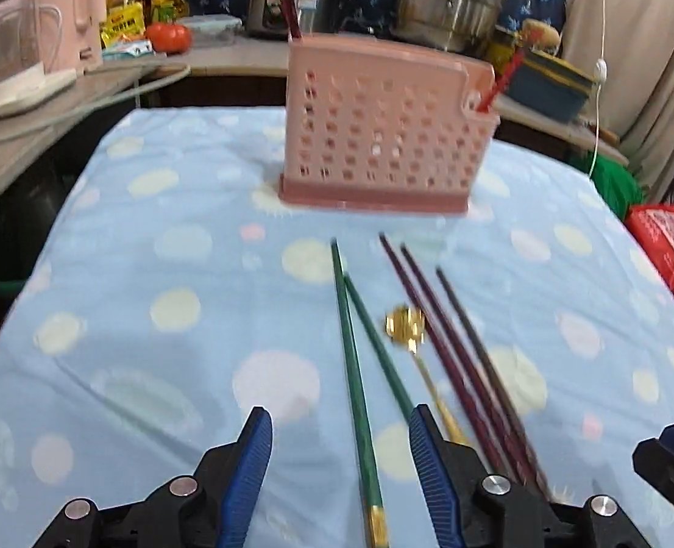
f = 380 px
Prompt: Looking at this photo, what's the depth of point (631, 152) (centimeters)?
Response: The depth of point (631, 152) is 104.4 centimeters.

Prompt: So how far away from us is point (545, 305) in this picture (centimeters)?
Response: From the viewpoint of this photo, point (545, 305) is 27.7 centimeters away.

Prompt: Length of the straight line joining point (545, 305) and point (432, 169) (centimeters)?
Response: The distance of point (545, 305) from point (432, 169) is about 15.4 centimeters.

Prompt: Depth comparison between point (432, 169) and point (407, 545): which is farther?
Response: Of point (432, 169) and point (407, 545), the one farther from the camera is point (432, 169).

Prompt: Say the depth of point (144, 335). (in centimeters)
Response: Looking through the camera, point (144, 335) is about 21.1 centimeters away.

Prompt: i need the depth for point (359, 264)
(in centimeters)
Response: Point (359, 264) appears at a camera distance of 28.2 centimeters.

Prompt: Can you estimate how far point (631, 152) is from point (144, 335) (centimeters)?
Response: The straight-line distance between point (144, 335) and point (631, 152) is 157.5 centimeters.

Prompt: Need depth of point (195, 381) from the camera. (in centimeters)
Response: The distance from the camera to point (195, 381) is 19.4 centimeters.

